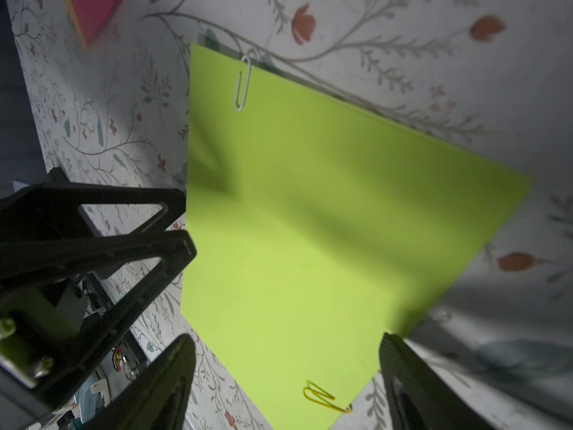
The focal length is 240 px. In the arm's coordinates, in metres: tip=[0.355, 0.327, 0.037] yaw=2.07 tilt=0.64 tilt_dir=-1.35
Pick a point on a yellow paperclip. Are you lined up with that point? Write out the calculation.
Yellow paperclip: at (324, 398)
Going straight down, the gripper lands at: (327, 306)
Offset right in the picture ≈ 0.001 m
Offset up in the picture ≈ -0.059 m
Picture right, in the arm's axes = (cos(yaw), sin(yaw)) = (cos(2.07), sin(2.07)) = (-0.479, 0.878)
Picture up, in the arm's axes = (-sin(yaw), cos(yaw)) = (-0.878, -0.479)
Move = offset right · picture right + offset up · picture up = 0.001 · (-0.479, 0.878) + (-0.059) · (-0.878, -0.479) = (0.051, 0.029) m
Goal = tip + move = (0.355, 0.327) + (0.051, 0.029) = (0.406, 0.356) m
Distance to move = √(0.051² + 0.029²) = 0.059 m
Lined up (within 0.02 m)? 0.059 ≥ 0.02, so no
